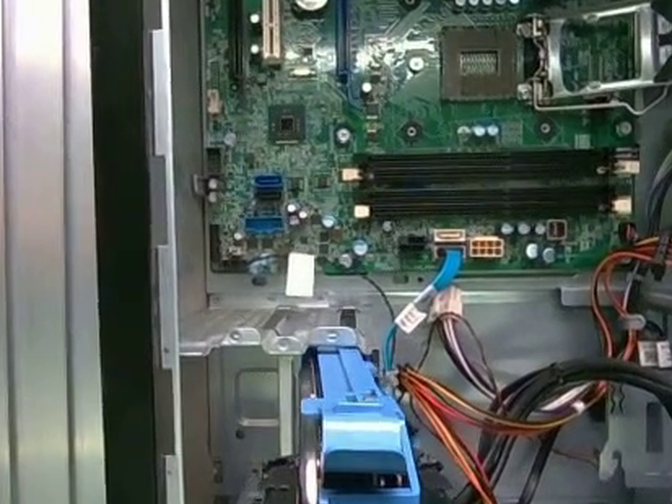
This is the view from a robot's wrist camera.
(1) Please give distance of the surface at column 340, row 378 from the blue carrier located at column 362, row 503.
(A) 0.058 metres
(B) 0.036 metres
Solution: A
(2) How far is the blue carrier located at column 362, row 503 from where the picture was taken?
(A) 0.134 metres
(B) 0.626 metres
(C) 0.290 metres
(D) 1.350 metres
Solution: A
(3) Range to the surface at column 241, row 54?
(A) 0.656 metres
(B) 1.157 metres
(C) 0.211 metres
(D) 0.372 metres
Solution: D
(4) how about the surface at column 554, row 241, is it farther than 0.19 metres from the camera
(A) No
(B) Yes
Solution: B
